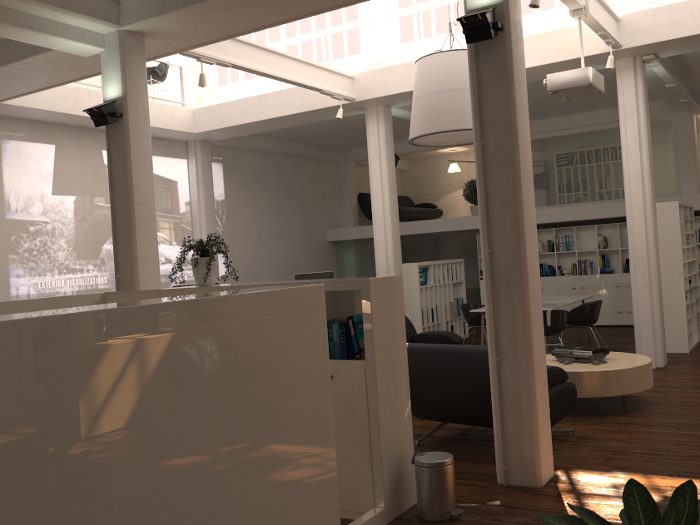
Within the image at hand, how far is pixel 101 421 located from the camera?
355cm

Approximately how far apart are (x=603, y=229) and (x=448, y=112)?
32.7 feet

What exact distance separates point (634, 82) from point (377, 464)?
8.58 m

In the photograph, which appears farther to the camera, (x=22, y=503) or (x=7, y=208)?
(x=7, y=208)

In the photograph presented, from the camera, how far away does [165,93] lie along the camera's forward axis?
53.8 ft

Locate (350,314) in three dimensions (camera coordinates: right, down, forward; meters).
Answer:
(0.01, 0.45, 6.39)

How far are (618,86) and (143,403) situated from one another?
34.1 ft

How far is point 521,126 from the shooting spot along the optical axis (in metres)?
6.41

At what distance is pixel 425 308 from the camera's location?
1510 centimetres

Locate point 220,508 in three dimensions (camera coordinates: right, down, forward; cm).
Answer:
(-73, 139, 420)

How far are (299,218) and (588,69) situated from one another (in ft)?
40.5

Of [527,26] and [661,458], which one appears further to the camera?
[527,26]

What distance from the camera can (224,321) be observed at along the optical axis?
170 inches

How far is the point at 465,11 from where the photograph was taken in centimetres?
651

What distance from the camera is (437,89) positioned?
31.8 ft

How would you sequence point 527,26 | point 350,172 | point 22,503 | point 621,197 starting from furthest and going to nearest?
point 350,172 → point 621,197 → point 527,26 → point 22,503

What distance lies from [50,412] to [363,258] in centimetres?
1818

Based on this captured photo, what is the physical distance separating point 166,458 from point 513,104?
415cm

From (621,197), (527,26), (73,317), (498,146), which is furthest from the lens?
(621,197)

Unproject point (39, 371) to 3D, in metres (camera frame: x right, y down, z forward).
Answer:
(-1.37, 0.48, 3.28)

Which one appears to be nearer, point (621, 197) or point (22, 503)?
point (22, 503)

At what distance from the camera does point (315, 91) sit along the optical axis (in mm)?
14104

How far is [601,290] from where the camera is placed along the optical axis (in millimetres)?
17890
